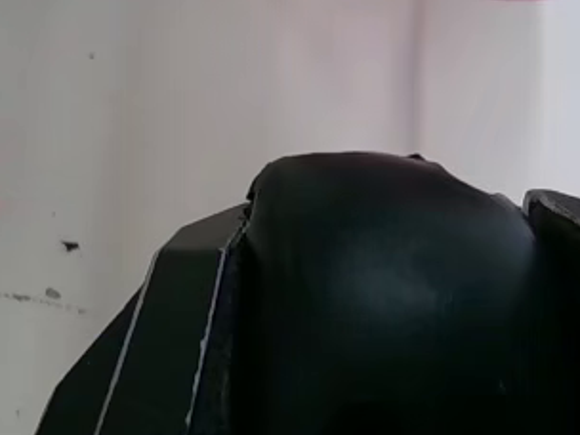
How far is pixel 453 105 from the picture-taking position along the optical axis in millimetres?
334

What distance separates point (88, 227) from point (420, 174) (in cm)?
13.5

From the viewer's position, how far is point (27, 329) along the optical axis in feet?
0.621

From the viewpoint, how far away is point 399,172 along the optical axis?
0.281 feet

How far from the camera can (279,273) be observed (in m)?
0.076

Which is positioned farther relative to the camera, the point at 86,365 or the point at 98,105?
the point at 98,105

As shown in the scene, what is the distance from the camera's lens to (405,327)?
0.237 feet

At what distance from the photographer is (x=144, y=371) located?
6.5 centimetres

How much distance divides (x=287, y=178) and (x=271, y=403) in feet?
0.084

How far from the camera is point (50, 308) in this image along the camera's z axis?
0.193 metres

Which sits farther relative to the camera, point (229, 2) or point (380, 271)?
point (229, 2)

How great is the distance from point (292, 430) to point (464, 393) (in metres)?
0.017

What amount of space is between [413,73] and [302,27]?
0.068 meters

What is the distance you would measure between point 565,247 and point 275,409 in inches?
1.42

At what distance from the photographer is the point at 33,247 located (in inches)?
7.52

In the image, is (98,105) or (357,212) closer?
(357,212)

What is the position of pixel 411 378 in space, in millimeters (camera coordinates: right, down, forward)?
(11, 15, 71)

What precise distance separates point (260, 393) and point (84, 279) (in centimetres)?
13.7

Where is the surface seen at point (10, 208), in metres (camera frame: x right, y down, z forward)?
(-0.069, -0.002, 0.187)

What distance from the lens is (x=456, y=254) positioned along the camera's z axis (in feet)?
0.250

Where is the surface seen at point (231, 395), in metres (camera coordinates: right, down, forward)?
(-0.006, 0.017, 0.073)
